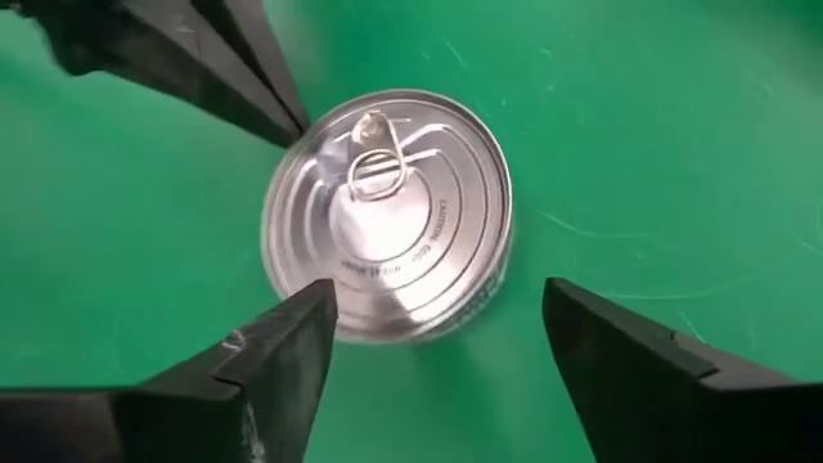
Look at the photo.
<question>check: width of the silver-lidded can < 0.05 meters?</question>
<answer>No.</answer>
